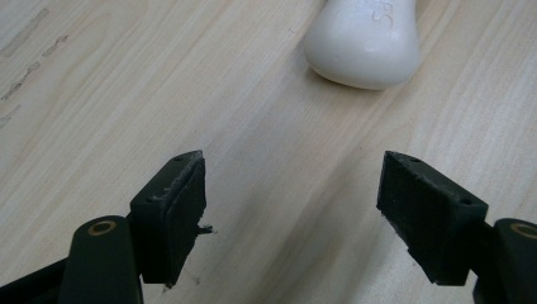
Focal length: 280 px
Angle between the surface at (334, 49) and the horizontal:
37°
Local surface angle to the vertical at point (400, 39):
67°
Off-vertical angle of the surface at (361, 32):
79°
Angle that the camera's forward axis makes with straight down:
14°
